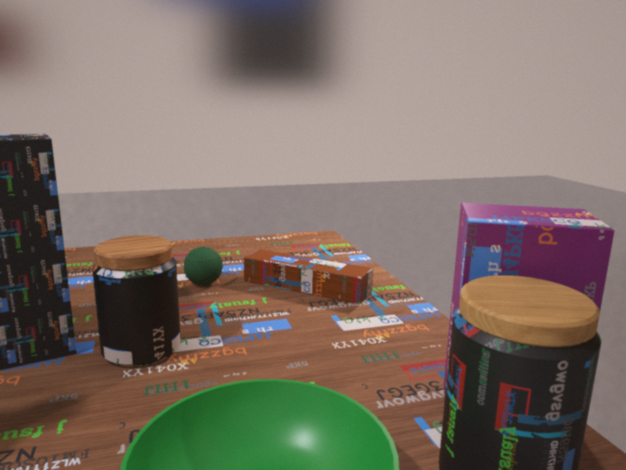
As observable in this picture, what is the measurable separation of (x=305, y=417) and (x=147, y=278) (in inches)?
7.84

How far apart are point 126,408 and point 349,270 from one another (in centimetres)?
33.1

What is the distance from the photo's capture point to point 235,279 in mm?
745

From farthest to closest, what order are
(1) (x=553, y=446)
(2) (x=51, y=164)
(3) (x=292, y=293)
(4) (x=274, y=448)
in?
(3) (x=292, y=293), (2) (x=51, y=164), (4) (x=274, y=448), (1) (x=553, y=446)

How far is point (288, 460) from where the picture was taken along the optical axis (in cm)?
37.7

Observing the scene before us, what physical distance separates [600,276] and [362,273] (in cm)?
33.4

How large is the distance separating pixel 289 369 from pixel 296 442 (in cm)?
12.6

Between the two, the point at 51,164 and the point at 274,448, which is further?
the point at 51,164

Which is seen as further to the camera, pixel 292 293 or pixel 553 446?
pixel 292 293

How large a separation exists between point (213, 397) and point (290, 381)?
59 mm

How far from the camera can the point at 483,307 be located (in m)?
0.31

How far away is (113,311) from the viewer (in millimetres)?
487

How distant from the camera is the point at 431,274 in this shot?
9.219 ft

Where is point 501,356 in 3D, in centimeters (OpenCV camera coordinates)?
(10.9, 7.0, 30.1)

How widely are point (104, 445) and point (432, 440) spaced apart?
253mm

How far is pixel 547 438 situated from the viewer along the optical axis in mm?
306

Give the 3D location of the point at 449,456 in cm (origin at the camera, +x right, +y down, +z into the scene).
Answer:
(9.1, 14.8, 34.8)

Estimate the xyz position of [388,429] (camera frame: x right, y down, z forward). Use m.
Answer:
(0.061, 0.157, 0.420)

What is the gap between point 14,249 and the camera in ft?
1.57

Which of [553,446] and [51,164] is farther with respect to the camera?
[51,164]

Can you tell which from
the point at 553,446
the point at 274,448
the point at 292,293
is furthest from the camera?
the point at 292,293

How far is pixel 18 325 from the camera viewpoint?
1.625ft

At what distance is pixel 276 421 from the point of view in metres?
0.40
